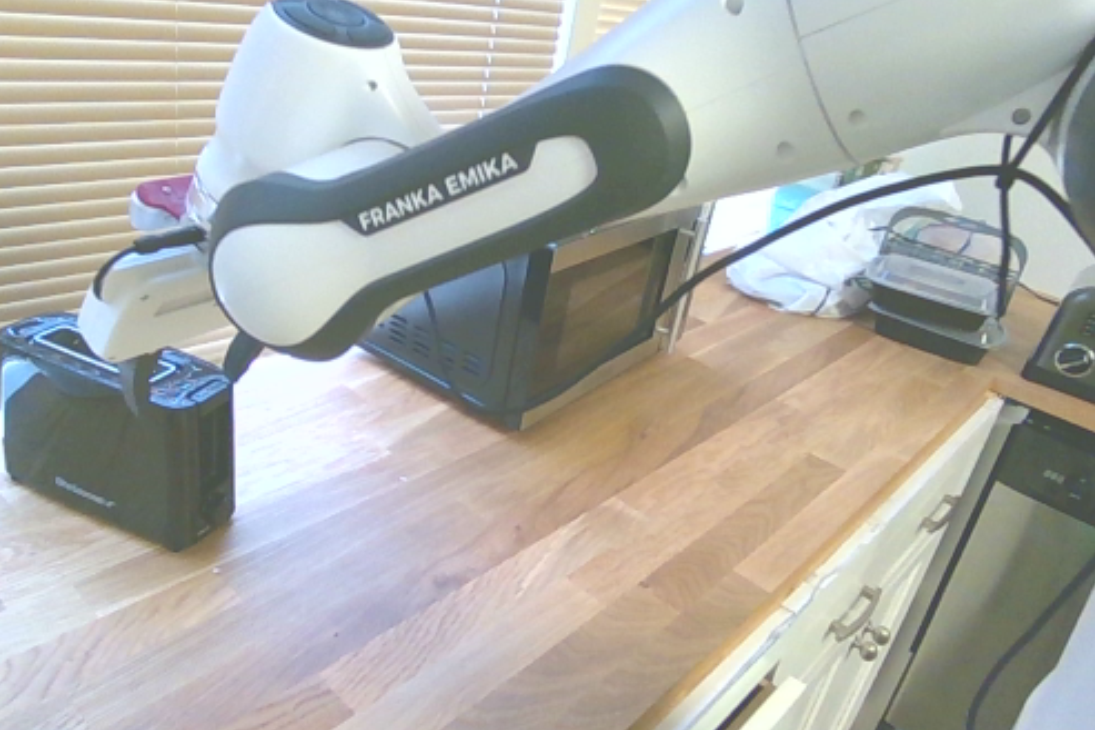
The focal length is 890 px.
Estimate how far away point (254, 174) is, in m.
0.518
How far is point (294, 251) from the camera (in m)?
0.416
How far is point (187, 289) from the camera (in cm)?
56.9
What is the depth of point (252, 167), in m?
0.514
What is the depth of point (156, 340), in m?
0.589
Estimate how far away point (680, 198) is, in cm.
37.8
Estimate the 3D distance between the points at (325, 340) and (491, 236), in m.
0.108
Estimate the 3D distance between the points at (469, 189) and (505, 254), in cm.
3.2
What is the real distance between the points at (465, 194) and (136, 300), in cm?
26.3
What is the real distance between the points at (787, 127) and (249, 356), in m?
0.489
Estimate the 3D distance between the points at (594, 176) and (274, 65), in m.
0.213
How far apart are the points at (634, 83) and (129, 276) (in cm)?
33.9
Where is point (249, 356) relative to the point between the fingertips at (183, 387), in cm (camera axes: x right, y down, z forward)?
4.9, -2.5, 1.2
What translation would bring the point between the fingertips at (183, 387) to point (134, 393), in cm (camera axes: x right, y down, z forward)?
-1.6, 0.2, -5.5
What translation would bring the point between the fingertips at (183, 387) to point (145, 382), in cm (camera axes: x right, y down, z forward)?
-0.3, -0.6, -6.8
